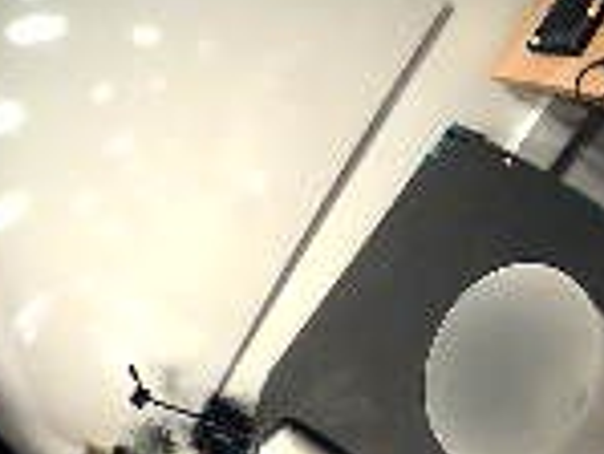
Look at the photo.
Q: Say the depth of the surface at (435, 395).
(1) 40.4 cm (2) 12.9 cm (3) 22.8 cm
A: 2
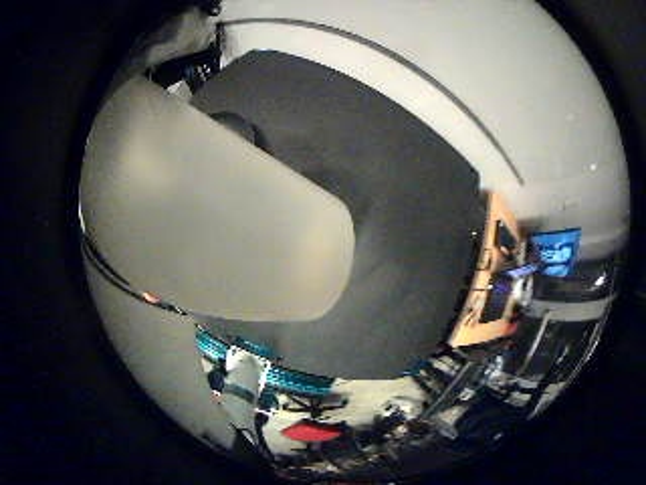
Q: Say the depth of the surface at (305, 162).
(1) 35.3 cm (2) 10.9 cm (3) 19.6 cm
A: 1
